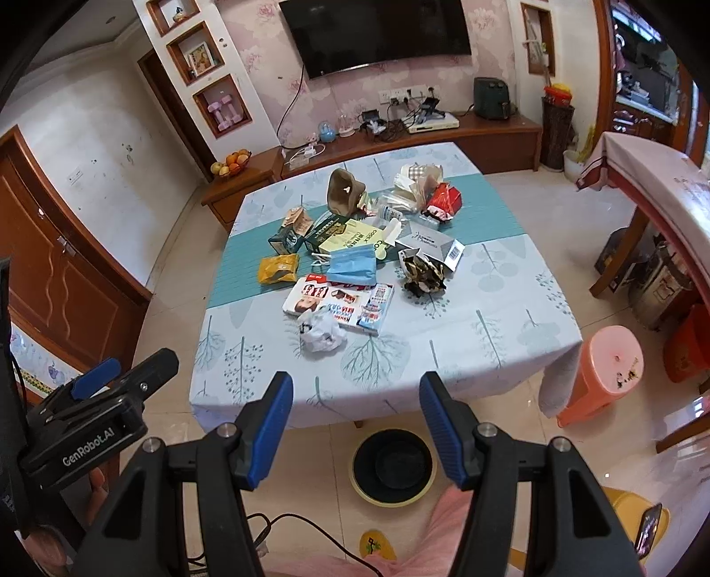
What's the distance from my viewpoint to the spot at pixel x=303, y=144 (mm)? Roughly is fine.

1667 mm

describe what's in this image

A living room seen from above a cloth-covered table scattered with empty packaging, wrappers and a blue face mask, with black and blue grippers in the foreground and a wall-mounted TV behind.

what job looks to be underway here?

It looks like clearing trash off the table, probably into the bin on the floor.

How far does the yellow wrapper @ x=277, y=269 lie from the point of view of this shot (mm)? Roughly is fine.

479 mm

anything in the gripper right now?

Nothing, jaws are empty

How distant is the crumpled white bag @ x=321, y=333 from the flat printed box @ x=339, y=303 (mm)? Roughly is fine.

73 mm

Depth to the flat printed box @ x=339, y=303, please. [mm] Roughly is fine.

427 mm

